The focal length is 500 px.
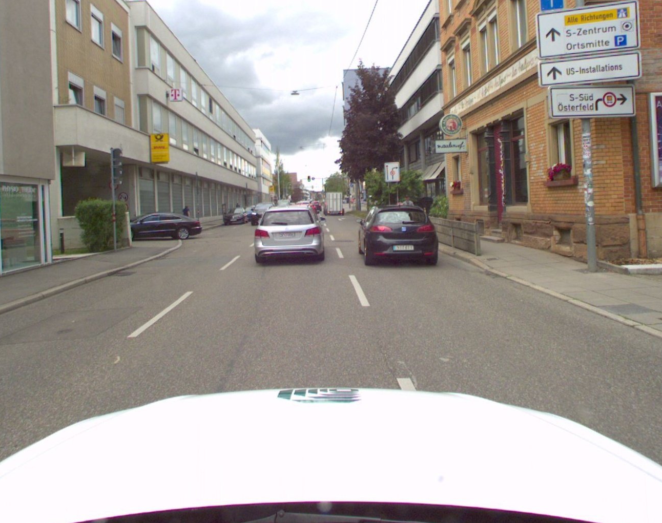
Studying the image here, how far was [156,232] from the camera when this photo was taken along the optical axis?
79.0ft

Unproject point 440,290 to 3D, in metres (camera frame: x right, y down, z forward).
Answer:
(1.83, 0.45, 8.57)

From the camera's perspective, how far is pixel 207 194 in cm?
4702

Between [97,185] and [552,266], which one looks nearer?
[552,266]

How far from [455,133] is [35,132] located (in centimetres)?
1385

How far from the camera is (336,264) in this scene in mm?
12559

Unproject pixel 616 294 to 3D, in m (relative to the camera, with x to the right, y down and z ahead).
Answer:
(4.28, 0.45, 7.77)

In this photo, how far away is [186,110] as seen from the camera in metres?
35.8

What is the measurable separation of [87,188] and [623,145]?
2643 cm

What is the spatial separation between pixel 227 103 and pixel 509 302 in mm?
51941

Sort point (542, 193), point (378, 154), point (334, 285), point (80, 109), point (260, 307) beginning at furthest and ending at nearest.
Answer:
point (378, 154) > point (80, 109) > point (542, 193) > point (334, 285) > point (260, 307)

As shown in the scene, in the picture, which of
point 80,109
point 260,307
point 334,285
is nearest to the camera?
point 260,307

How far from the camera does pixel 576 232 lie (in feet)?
36.1

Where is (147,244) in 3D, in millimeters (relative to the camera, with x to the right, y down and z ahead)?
(-8120, -769, 21633)

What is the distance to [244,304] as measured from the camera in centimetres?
773

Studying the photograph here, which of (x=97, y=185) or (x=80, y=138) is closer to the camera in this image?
(x=80, y=138)

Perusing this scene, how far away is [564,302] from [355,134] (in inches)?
1314

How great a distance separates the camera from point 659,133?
9.89 m

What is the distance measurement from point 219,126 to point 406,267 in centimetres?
4140

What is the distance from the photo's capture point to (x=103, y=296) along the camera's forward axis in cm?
942

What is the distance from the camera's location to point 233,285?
957cm

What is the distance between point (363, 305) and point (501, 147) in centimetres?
1021

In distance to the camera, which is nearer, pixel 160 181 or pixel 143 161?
pixel 143 161
